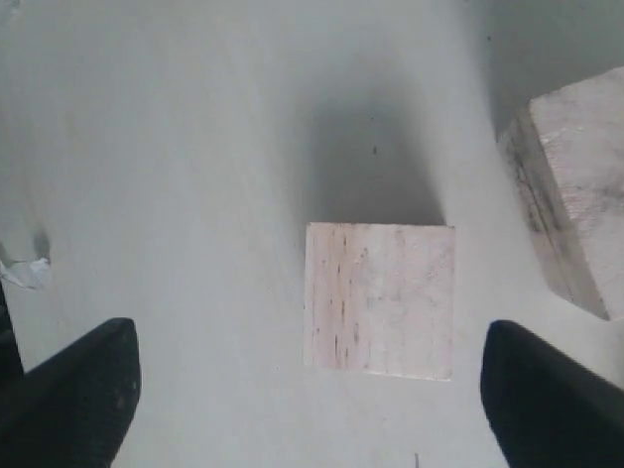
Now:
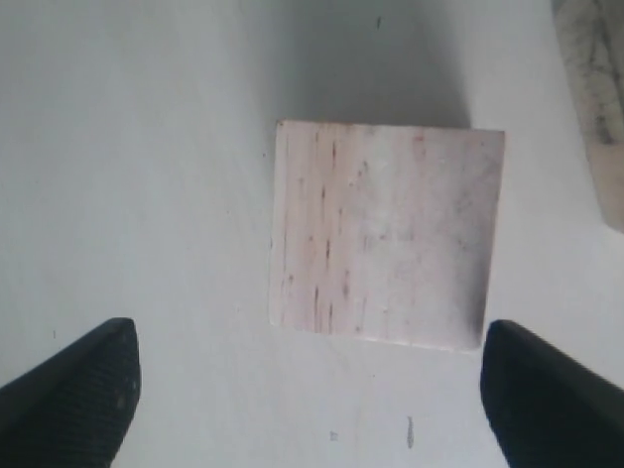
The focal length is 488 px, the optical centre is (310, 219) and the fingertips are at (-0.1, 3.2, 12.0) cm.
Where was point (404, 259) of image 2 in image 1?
[395, 313]
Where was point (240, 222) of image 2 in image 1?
[277, 297]
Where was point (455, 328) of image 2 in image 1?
[433, 362]
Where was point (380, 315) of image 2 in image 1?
[381, 355]
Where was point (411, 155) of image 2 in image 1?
[395, 242]
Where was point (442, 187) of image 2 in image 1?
[417, 264]
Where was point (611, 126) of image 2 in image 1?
[536, 220]
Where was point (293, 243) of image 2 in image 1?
[319, 305]
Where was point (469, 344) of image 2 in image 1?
[444, 374]
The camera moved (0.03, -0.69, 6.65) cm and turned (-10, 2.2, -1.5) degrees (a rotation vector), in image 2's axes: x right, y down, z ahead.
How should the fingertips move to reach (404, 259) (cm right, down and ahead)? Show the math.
Same point in image 1: (395, 313)
Lens distortion: small
With the camera's turn undone = (395, 313) rotated by (10, -2.2, 1.5) degrees = (373, 228)
Disparity in x = 373 - 404 = -31 px
Pixels from centre = 373 - 310 = 63 px
Depth = (focal length * move right - pixels from centre * move ahead) / disparity = (488 * 0.03 - 63 * 6.65) / (-31) = (14.64 - 418.95) / (-31) = -404.31 / (-31) = 13.0 cm
Right of the camera = (x - centre x) * depth / focal length = (404 - 310) * 13.0 / 488 = 2.5 cm
Down from the camera = (y - centre y) * depth / focal length = (259 - 219) * 13.0 / 488 = 1.1 cm
Offset = (right, down, depth) - fingertips = (2.5, 1.1, 13.0) - (-0.1, 3.2, 12.0) = (2.6, -2.1, 1.0) cm
Between the fingers? no
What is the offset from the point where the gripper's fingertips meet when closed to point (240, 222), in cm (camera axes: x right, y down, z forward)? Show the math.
Same point in image 1: (277, 297)
Lens distortion: small
With the camera's turn undone = (277, 297) rotated by (10, -2.2, 1.5) degrees = (258, 210)
Disparity in x = 258 - 240 = 18 px
Pixels from centre = 258 - 310 = -52 px
Depth = (focal length * move right - pixels from centre * move ahead) / disparity = (488 * 0.03 - (-52) * 6.65) / 18 = (14.64 - (-345.8)) / 18 = 360.44 / 18 = 20.0 cm
Right of the camera = (x - centre x) * depth / focal length = (240 - 310) * 20.0 / 488 = -2.9 cm
Down from the camera = (y - centre y) * depth / focal length = (222 - 219) * 20.0 / 488 = 0.1 cm
Offset = (right, down, depth) - fingertips = (-2.9, 0.1, 20.0) - (-0.1, 3.2, 12.0) = (-2.8, -3.1, 8.0) cm
Between the fingers? no
